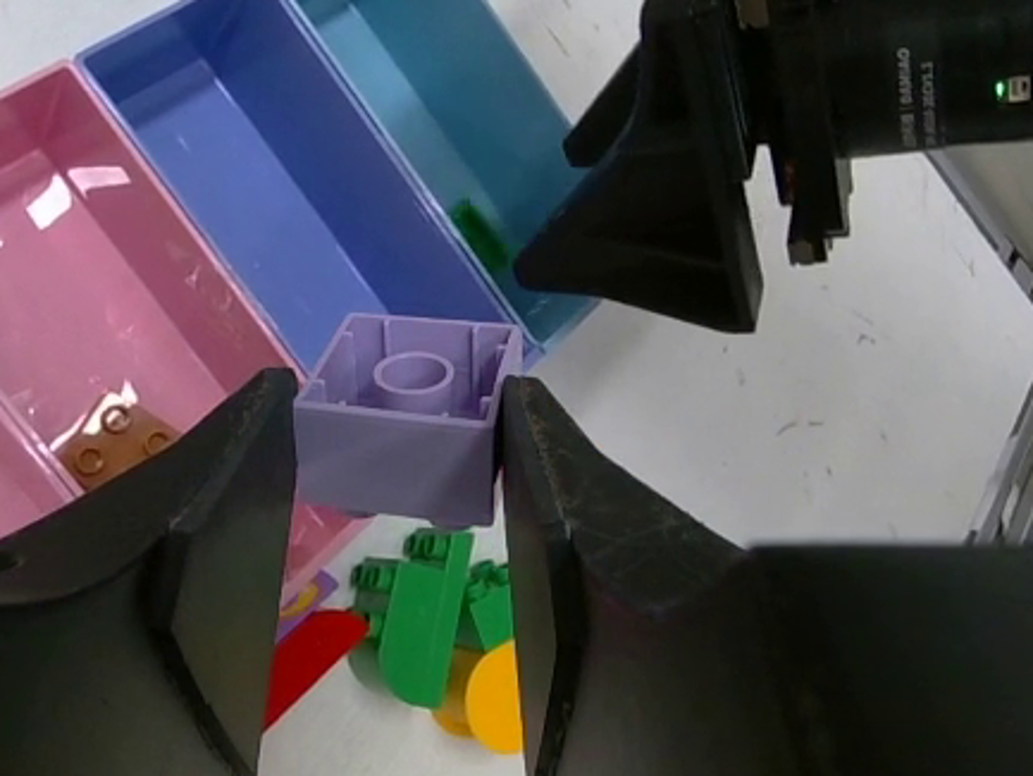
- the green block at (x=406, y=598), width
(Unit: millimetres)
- About 38 mm across.
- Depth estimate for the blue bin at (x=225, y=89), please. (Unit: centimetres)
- That's 37.2 cm.
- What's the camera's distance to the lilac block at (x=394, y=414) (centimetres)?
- Approximately 14.2 cm.
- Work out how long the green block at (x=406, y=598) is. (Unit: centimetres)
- 5.8 cm.
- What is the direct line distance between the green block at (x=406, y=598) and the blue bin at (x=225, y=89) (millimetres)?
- Somewhere around 207 mm.
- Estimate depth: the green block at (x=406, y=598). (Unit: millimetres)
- The green block at (x=406, y=598) sits about 336 mm away.
